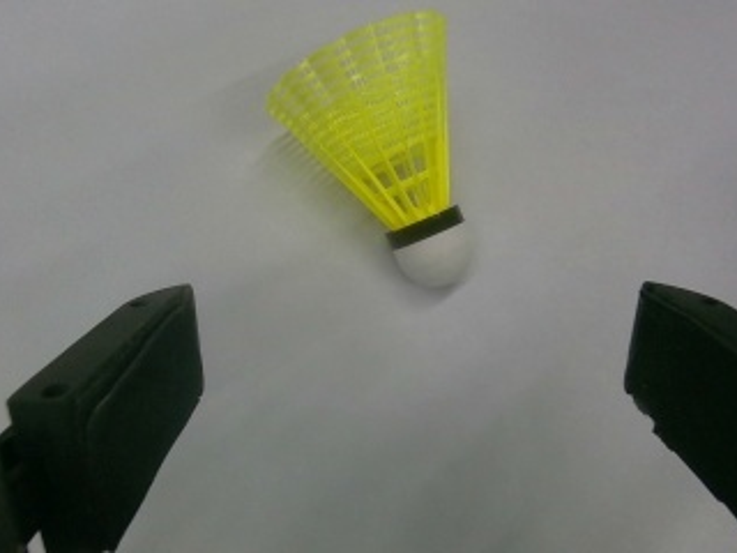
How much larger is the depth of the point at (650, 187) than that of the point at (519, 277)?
3.1 cm
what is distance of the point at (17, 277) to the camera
14.9 cm
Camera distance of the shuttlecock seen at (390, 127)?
14.9 cm
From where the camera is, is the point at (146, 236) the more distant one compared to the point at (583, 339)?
no
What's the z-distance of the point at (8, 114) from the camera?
16.4 cm
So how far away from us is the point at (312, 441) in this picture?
15.4 cm
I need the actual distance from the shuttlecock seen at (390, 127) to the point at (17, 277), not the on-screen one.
12.2 cm
